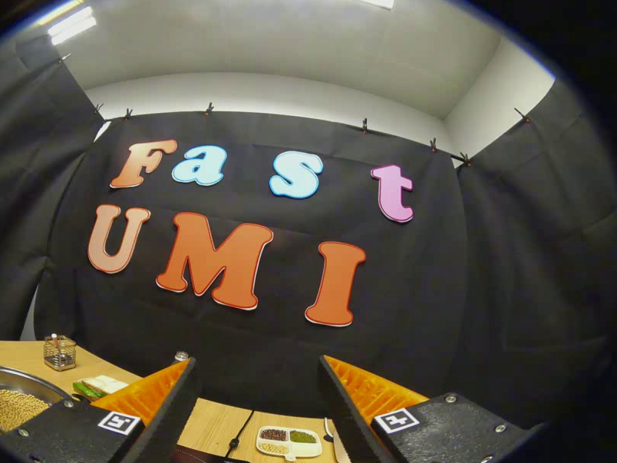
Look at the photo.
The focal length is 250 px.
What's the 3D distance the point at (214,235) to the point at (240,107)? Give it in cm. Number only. 184.6
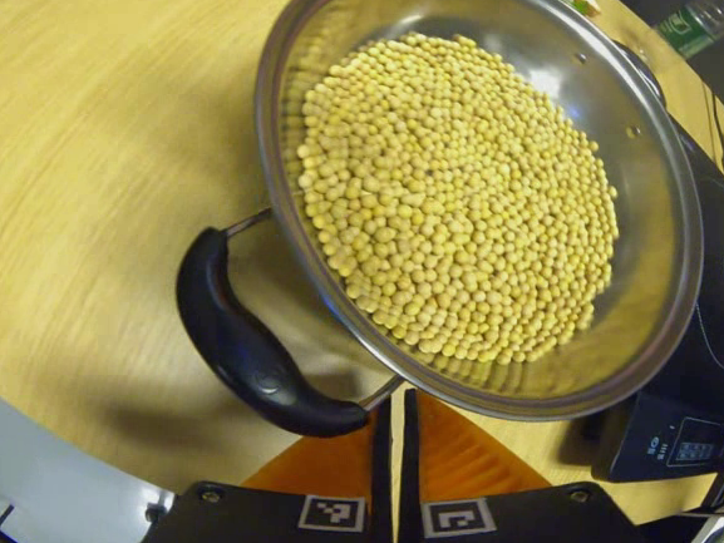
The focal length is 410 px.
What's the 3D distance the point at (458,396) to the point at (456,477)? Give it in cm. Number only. 3.0
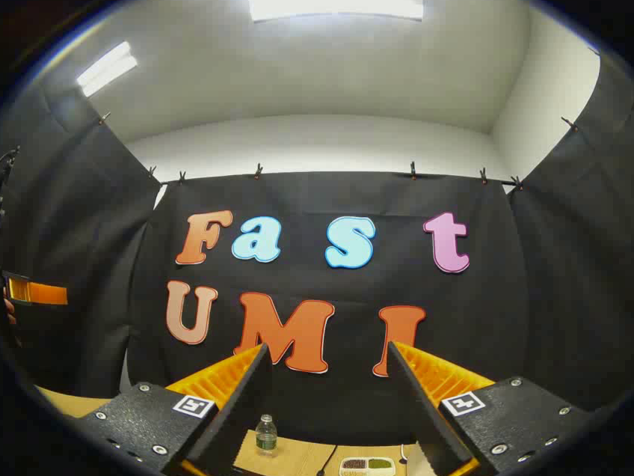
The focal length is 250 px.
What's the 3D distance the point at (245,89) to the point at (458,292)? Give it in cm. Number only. 280.9
